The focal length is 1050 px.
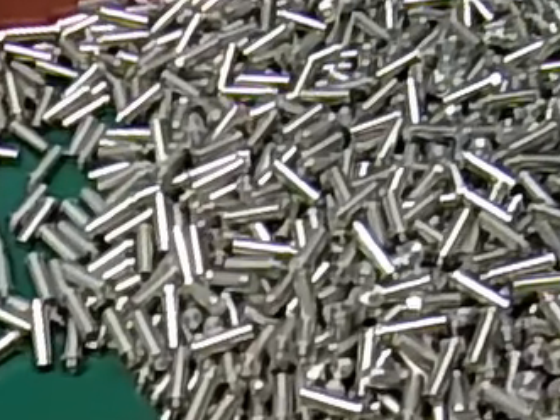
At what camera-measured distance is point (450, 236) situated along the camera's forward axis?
324 millimetres

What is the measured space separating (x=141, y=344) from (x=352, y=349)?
0.066m

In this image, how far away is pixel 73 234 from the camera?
1.172 ft

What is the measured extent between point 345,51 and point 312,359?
0.489 feet

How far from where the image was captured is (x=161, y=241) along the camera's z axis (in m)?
0.351

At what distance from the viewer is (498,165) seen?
342 millimetres

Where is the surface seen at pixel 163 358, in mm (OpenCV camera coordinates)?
(-35, 44, 314)

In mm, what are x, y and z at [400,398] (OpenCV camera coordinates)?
(33, 52, 290)

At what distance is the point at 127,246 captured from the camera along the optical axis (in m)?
0.351

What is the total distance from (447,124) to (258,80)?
0.254 feet

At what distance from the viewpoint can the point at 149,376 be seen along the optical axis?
1.030 feet

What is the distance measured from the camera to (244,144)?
36.6 centimetres

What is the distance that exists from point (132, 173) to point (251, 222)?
0.177 feet

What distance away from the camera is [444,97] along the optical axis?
370 millimetres

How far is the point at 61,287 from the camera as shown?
13.40 inches

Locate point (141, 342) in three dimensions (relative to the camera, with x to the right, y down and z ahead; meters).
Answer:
(-0.042, 0.040, 0.320)
